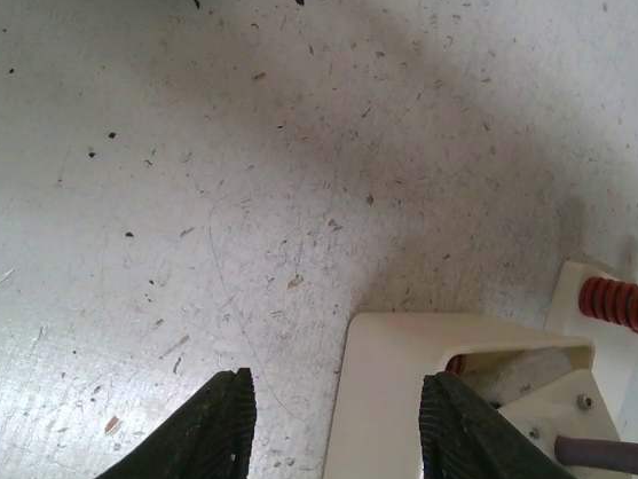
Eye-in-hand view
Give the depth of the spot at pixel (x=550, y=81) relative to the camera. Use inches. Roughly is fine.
11 inches.

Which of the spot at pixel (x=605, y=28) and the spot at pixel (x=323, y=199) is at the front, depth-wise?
The spot at pixel (x=323, y=199).

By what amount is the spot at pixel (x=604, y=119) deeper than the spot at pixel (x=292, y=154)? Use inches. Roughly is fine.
4 inches.

